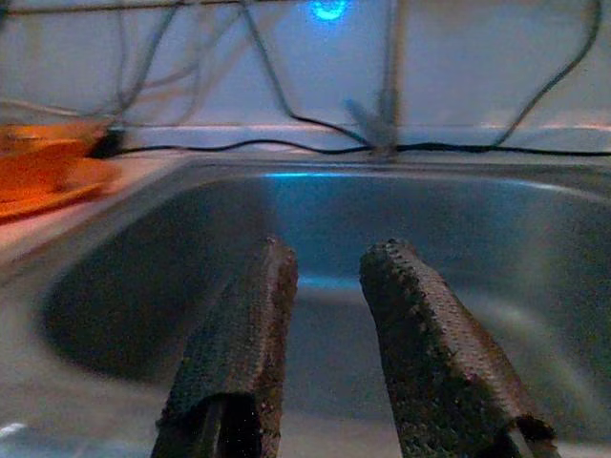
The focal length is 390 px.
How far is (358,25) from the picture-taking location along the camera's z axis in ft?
1.509

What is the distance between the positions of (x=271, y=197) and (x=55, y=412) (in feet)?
1.132

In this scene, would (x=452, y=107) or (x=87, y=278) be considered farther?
(x=452, y=107)

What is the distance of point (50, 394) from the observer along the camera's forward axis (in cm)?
16.0

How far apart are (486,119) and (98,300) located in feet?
1.576

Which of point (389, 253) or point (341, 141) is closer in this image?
point (389, 253)

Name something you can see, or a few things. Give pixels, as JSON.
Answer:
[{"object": "basin", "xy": [419, 229]}]

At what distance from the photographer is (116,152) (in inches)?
21.85

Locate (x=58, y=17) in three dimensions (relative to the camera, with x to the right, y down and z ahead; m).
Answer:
(-0.339, -0.286, 0.526)

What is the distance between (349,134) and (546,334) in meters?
0.324

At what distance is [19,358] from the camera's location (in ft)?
0.600

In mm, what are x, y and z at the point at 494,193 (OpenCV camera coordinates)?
(210, -35, 422)

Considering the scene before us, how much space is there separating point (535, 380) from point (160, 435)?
1.391ft

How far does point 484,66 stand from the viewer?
46.4 centimetres

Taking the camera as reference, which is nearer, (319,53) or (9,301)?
(9,301)

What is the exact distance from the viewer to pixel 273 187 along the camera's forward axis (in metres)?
0.471

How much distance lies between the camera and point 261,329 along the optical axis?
6.6 cm

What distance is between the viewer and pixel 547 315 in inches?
16.03
